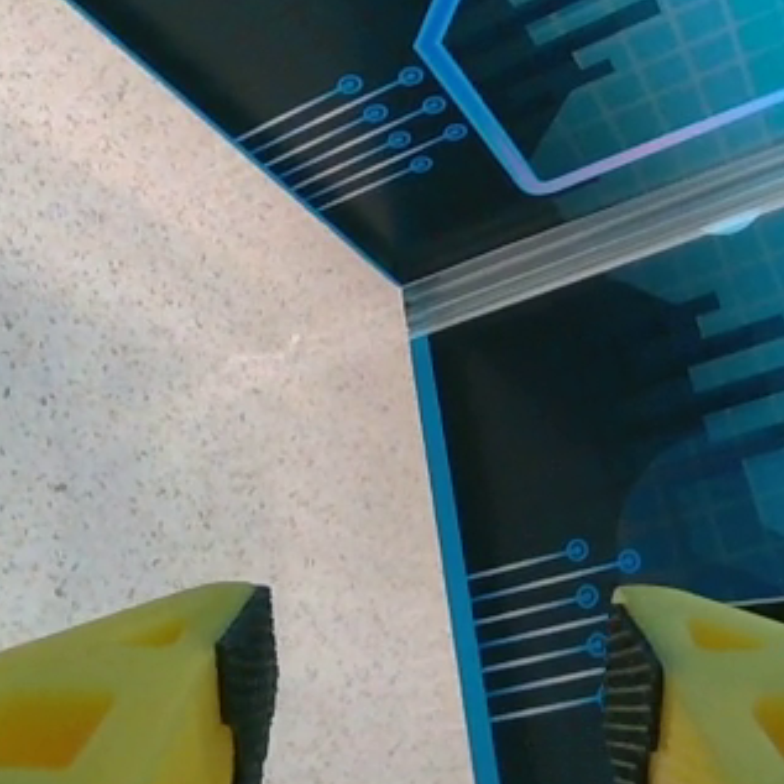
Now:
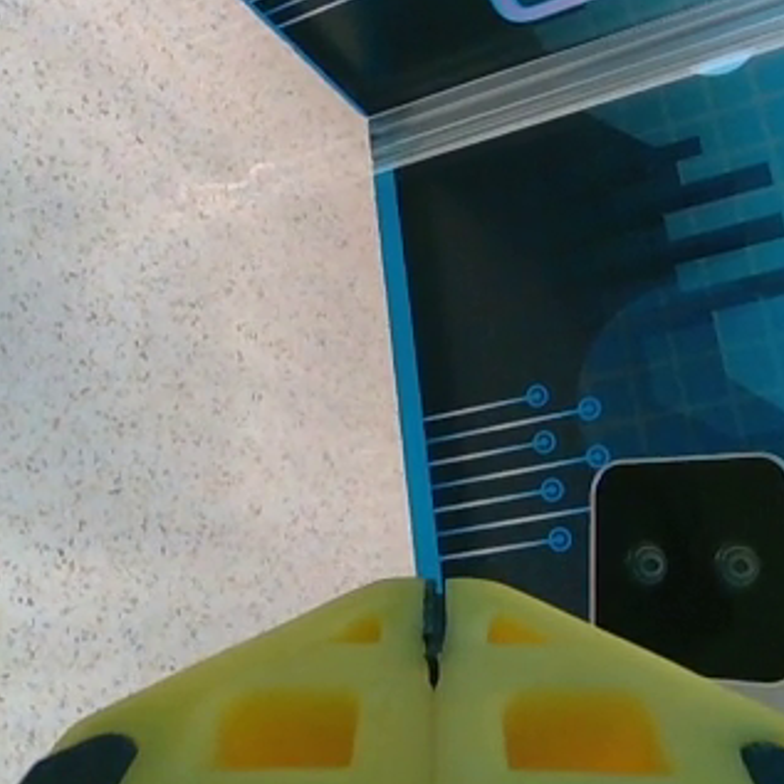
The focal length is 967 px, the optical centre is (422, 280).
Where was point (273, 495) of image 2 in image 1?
[327, 659]
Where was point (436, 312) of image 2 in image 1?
[474, 471]
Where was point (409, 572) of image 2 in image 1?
[462, 734]
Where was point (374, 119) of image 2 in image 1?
[407, 289]
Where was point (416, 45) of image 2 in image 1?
[445, 220]
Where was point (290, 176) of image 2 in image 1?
[333, 348]
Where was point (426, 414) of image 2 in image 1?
[470, 572]
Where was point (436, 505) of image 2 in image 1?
[484, 665]
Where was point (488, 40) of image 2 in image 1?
[510, 212]
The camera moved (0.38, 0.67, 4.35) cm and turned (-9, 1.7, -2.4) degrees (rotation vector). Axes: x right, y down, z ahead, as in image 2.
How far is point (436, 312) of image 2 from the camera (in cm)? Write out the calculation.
In image 1: (474, 471)
Lens distortion: small
Corrected for the turn = (474, 471) rotated by (9, -1.7, 2.4) degrees = (440, 318)
Parallax in y = 318 - 312 = 6 px, too small to triangulate
Estimated depth ≈ 81.3 cm
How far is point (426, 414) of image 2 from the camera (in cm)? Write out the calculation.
In image 1: (470, 572)
Lens distortion: small
Corrected for the turn = (470, 572) rotated by (9, -1.7, 2.4) degrees = (431, 413)
Parallax in x = 431 - 426 = 5 px, too small to triangulate
Estimated depth ≈ 78.7 cm
